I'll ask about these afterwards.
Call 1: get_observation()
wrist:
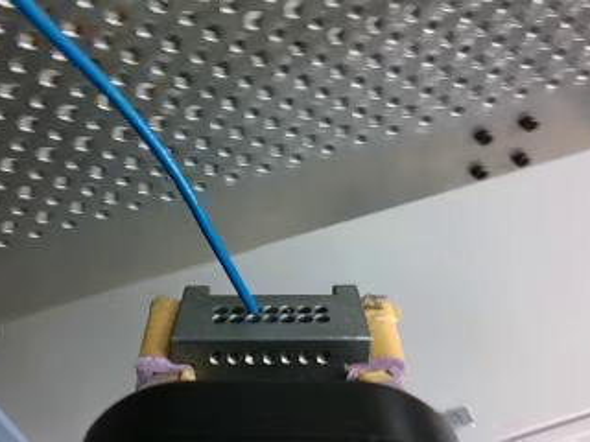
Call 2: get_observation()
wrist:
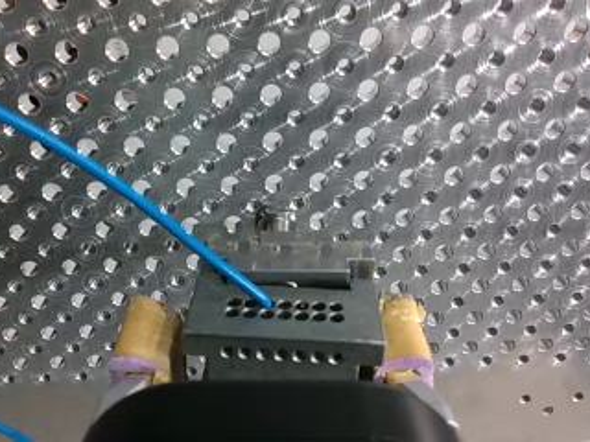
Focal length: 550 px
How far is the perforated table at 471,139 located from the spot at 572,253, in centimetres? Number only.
8.4
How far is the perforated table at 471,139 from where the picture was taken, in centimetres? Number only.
24.9
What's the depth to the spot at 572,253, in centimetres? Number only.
28.1
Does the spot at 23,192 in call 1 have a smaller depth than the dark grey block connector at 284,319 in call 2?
nope
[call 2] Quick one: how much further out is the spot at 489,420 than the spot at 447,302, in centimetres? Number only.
4.4
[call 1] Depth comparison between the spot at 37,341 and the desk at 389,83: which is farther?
spot at 37,341
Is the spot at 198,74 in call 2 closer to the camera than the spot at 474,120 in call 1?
yep
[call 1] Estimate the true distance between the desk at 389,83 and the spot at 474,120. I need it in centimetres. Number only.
6.8
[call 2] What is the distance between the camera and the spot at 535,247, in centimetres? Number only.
27.8
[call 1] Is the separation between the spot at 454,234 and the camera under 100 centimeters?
yep
